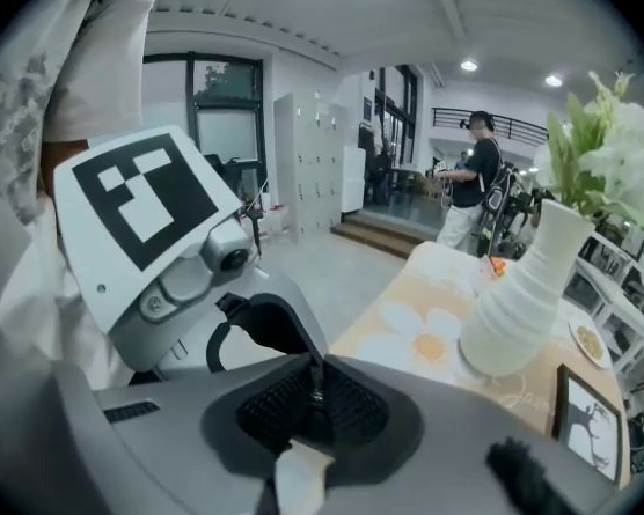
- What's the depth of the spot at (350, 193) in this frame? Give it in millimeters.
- ~2766 mm.
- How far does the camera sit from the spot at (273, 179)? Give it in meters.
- ~2.228 m.
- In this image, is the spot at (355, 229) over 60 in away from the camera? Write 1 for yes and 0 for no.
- 1
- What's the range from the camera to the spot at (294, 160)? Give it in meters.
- ~1.887 m.
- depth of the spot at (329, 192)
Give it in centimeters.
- ~245.4 cm.
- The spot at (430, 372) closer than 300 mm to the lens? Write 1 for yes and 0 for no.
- 1
